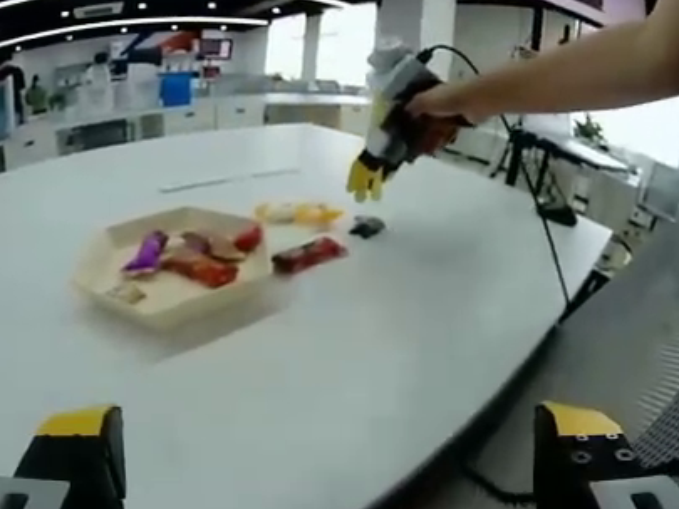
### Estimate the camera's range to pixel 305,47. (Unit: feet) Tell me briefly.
Looks like 16.5 feet.

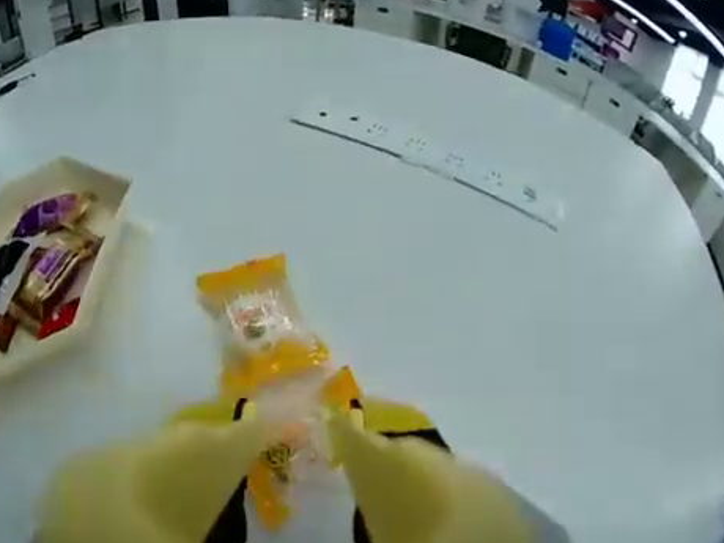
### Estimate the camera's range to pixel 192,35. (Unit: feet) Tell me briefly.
Looks like 2.0 feet.

